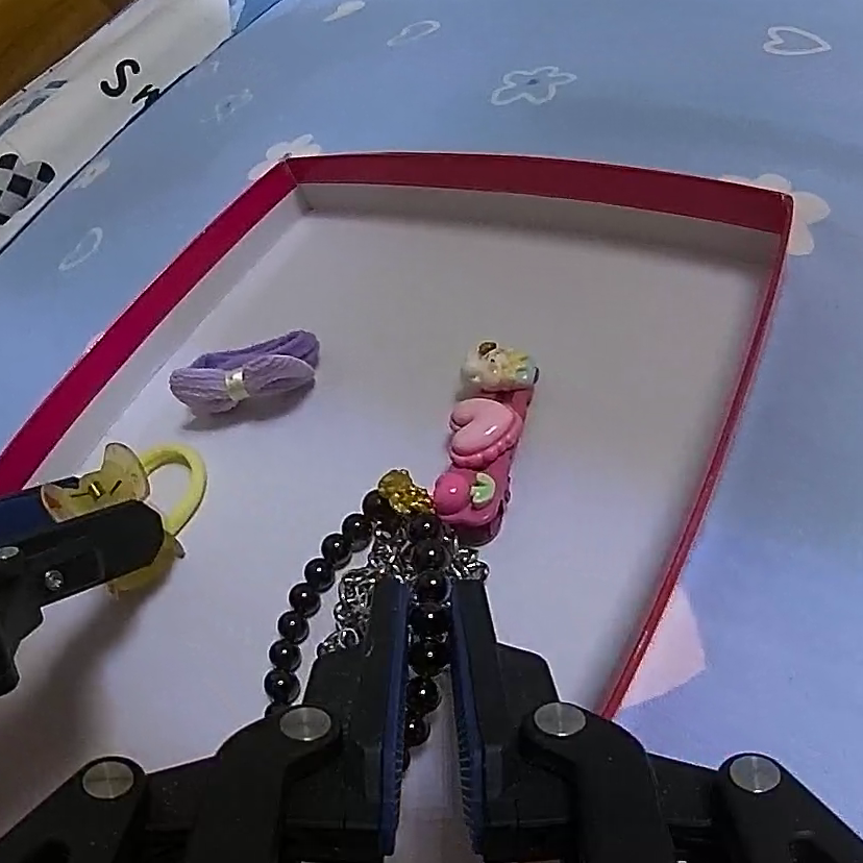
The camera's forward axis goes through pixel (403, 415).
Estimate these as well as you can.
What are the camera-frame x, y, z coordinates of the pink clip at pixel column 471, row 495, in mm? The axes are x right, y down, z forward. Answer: (12, 15, 148)
